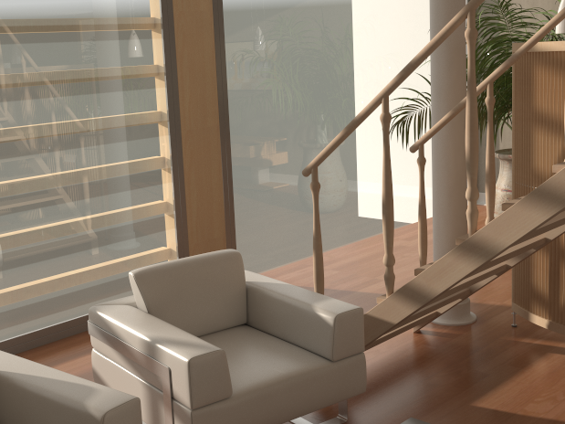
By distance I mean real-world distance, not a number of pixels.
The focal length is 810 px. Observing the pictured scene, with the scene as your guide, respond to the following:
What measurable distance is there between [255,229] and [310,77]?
1314 millimetres

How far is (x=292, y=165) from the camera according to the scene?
20.9 feet

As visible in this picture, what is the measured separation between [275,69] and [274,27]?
313 millimetres

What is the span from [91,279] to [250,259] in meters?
1.44

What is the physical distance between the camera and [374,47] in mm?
7008

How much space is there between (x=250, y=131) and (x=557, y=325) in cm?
259

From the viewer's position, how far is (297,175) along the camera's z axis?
6.43 metres

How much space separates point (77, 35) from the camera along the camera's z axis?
188 inches

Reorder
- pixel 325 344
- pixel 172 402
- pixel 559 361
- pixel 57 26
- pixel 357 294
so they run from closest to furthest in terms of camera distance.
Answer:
pixel 172 402
pixel 325 344
pixel 559 361
pixel 57 26
pixel 357 294

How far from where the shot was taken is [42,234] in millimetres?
4753

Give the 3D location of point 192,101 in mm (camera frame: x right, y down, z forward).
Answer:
(-621, -755, 5512)

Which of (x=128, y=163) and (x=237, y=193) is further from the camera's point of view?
(x=237, y=193)

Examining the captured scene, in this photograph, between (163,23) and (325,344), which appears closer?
(325,344)

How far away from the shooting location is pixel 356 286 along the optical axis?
227 inches

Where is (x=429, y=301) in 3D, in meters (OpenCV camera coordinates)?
(0.64, 0.39, 3.57)

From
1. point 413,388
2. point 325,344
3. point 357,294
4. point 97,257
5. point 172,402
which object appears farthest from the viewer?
point 357,294

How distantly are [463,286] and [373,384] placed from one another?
2.17 feet

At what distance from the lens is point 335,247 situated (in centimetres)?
688

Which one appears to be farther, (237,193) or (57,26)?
(237,193)

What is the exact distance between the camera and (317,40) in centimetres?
644

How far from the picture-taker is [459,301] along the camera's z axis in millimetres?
4566

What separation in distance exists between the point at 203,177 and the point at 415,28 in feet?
9.51

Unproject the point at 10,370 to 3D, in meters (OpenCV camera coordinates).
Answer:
(-0.99, 0.58, 2.92)
